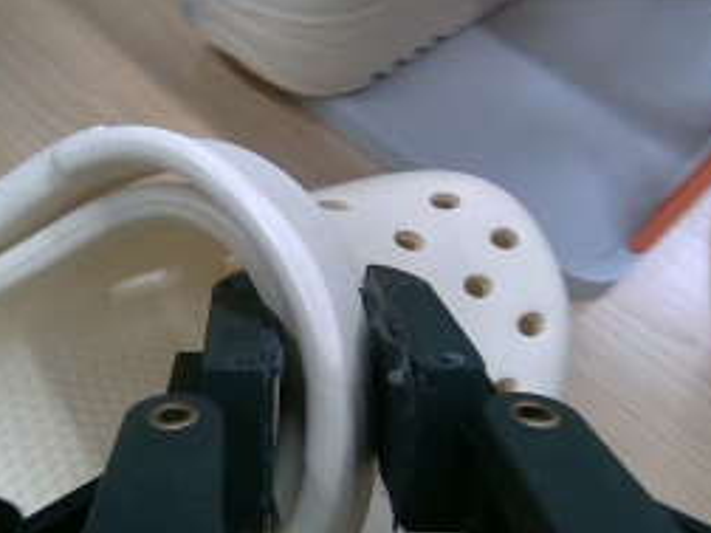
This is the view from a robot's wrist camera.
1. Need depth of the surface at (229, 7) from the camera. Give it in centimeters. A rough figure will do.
23 cm
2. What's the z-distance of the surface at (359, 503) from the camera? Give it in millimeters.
85 mm
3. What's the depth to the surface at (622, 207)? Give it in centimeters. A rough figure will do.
27 cm
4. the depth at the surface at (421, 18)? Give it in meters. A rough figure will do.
0.27 m
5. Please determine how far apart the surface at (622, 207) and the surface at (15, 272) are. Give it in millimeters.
232 mm
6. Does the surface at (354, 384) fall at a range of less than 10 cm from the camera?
yep
